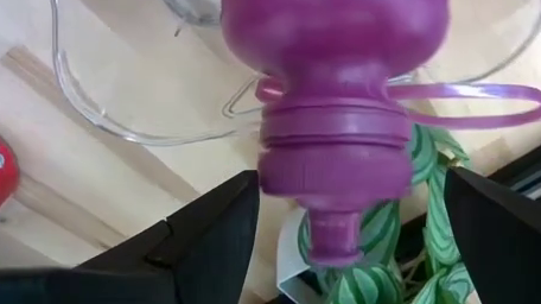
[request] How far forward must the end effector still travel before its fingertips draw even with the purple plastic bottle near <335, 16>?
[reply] 0.8cm
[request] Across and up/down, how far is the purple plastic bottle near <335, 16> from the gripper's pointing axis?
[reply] left by 0.7cm and up by 4.8cm
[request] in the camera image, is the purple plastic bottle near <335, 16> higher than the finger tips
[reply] yes
